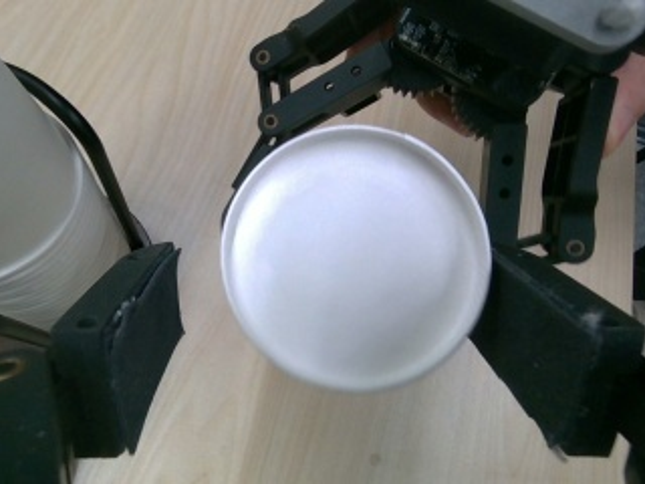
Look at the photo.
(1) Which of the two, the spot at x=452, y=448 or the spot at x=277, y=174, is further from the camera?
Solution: the spot at x=452, y=448
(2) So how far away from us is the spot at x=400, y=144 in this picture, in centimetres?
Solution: 8.9 cm
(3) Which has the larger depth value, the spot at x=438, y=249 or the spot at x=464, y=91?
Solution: the spot at x=464, y=91
